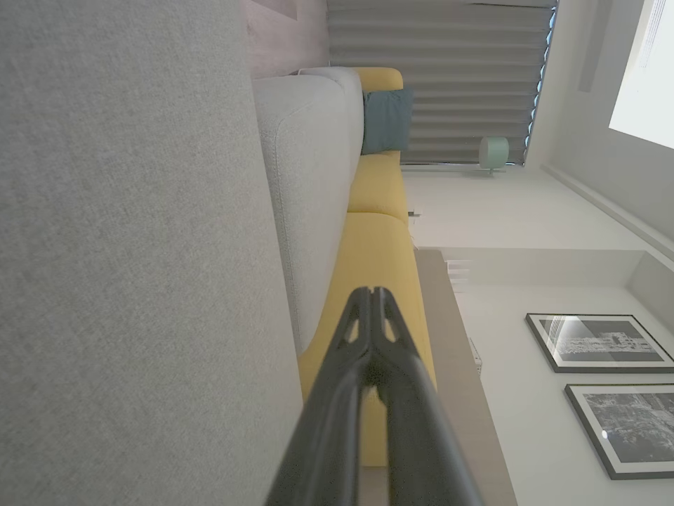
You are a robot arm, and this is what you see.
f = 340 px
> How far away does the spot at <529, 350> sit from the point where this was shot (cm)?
164.0 cm
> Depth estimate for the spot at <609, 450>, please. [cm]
112.8 cm
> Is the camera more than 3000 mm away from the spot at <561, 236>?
No
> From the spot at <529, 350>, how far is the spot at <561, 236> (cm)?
92.8 cm
